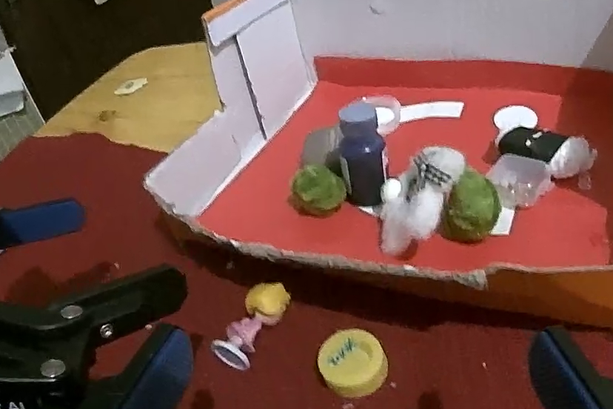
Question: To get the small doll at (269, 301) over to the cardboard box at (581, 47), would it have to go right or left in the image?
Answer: right

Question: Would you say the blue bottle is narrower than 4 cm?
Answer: yes

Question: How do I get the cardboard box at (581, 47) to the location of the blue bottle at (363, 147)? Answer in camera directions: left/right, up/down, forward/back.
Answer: 16.0 cm to the left; 8.3 cm down; 4.0 cm back

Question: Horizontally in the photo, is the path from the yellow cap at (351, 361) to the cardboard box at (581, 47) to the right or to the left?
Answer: right

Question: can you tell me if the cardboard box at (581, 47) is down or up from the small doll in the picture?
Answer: up

